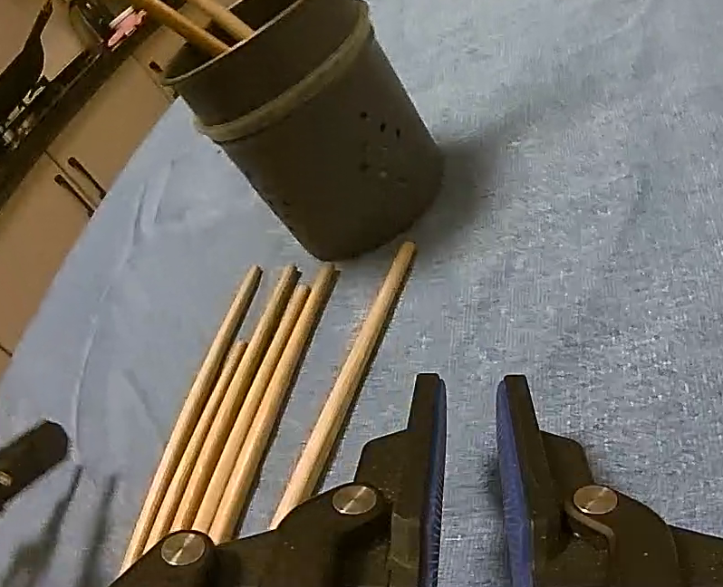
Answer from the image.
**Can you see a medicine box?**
no

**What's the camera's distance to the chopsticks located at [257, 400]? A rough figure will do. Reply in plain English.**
About 8 inches from the camera.

